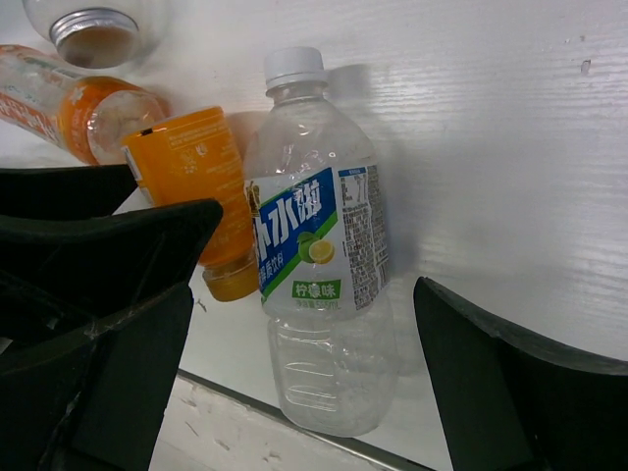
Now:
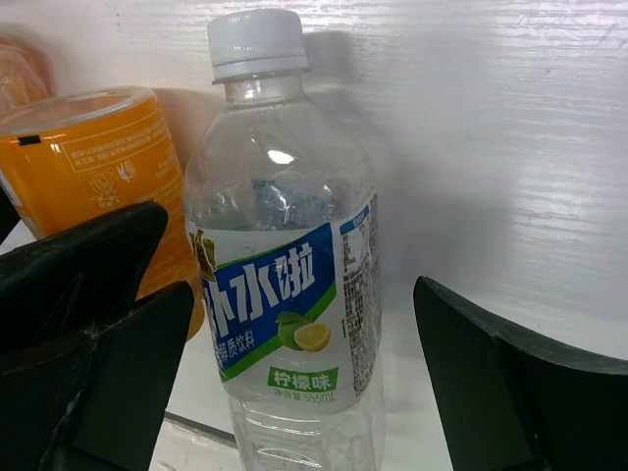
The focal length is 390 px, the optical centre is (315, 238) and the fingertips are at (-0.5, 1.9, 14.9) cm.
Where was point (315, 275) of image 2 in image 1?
[321, 203]
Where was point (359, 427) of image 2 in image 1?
[362, 342]
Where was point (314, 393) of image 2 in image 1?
[323, 301]
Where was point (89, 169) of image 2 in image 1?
[179, 147]
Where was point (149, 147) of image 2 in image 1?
[216, 135]
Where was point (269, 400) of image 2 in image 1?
[293, 312]
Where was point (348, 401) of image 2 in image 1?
[351, 313]
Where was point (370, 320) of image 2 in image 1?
[370, 256]
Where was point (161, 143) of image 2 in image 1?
[224, 135]
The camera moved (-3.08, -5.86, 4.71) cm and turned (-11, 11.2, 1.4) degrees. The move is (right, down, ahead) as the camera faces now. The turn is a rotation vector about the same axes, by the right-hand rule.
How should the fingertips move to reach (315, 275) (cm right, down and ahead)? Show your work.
In image 1: (321, 203)
Lens distortion: small
Without the rotation = (321, 203) rotated by (11, -11.2, -1.4) degrees = (241, 125)
Parallax in y = 125 - 275 = -150 px
Pixels from centre = 125 - 238 = -113 px
Depth = (focal length * move down - pixels from centre * move ahead) / parallax = (390 * (-5.86) - (-113) * 4.71) / (-150) = (-2285.4 - (-532.23)) / (-150) = -1753.17 / (-150) = 11.7 cm
Right of the camera = (x - centre x) * depth / focal length = (315 - 315) * 11.7 / 390 = 0.0 cm
Down from the camera = (y - centre y) * depth / focal length = (275 - 238) * 11.7 / 390 = 1.1 cm
From the fingertips = (right, down, depth) - fingertips = (0.0, 1.1, 11.7) - (-0.5, 1.9, 14.9) = (0.5, -0.8, -3.2) cm
Between the fingers? no
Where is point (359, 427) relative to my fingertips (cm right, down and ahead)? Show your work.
In image 1: (362, 342)
Lens distortion: small
Without the rotation = (362, 342) rotated by (11, -11.2, -1.4) degrees = (287, 264)
Parallax in y = 264 - 427 = -163 px
Pixels from centre = 264 - 238 = 26 px
Depth = (focal length * move down - pixels from centre * move ahead) / parallax = (390 * (-5.86) - 26 * 4.71) / (-163) = (-2285.4 - 122.46) / (-163) = -2407.86 / (-163) = 14.8 cm
Right of the camera = (x - centre x) * depth / focal length = (359 - 315) * 14.8 / 390 = 1.7 cm
Down from the camera = (y - centre y) * depth / focal length = (427 - 238) * 14.8 / 390 = 7.2 cm
From the fingertips = (right, down, depth) - fingertips = (1.7, 7.2, 14.8) - (-0.5, 1.9, 14.9) = (2.2, 5.3, -0.1) cm
Between the fingers? no
